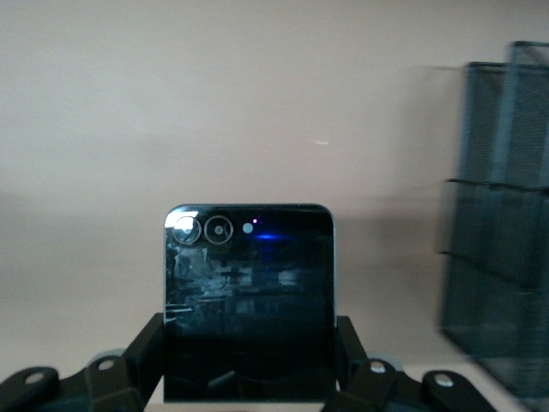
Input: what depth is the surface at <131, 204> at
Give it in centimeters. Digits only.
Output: 36.3
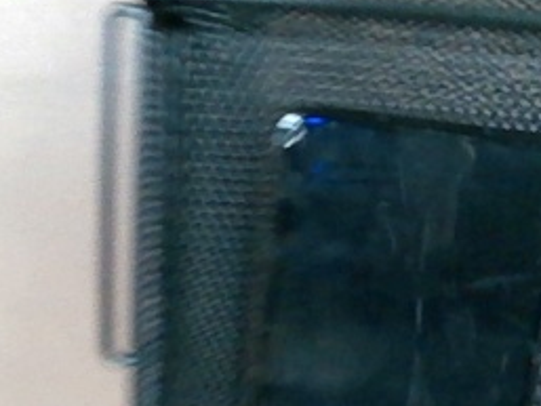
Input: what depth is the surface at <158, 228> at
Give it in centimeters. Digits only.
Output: 20.2
